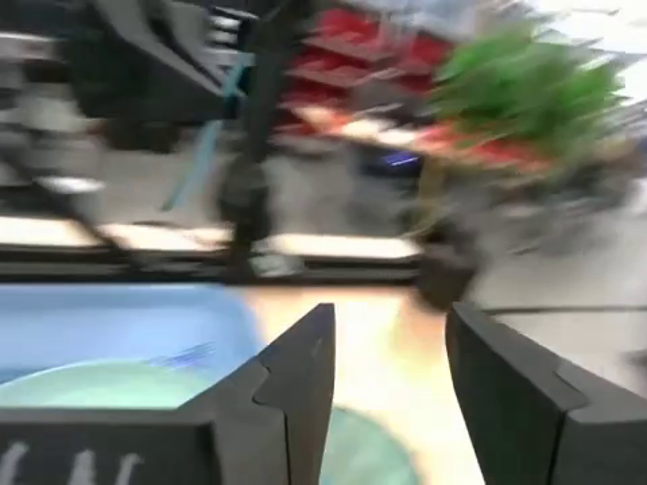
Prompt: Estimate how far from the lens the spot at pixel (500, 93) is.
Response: 49.9 cm

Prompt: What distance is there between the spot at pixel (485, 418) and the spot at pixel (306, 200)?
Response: 350.2 cm

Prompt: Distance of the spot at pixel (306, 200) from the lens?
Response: 355.8 cm

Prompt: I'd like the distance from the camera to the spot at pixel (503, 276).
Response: 301.2 cm

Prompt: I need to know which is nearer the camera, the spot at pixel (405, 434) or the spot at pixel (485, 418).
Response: the spot at pixel (485, 418)

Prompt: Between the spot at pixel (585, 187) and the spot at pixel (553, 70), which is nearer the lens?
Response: the spot at pixel (553, 70)

